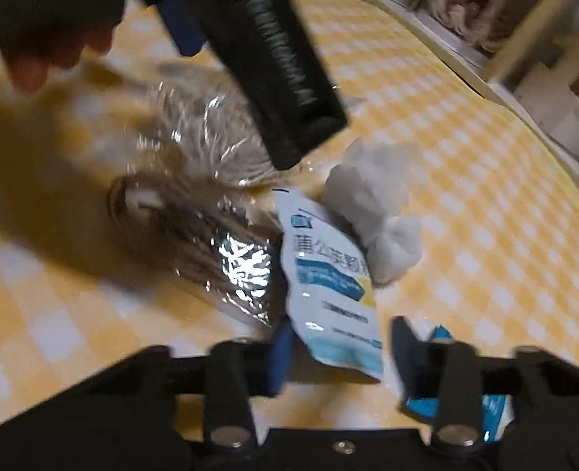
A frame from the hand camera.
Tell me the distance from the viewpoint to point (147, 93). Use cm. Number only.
24.2
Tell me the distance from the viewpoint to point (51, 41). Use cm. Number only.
10.9
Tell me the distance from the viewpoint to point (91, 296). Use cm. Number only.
16.0
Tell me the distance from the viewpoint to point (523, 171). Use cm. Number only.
39.7
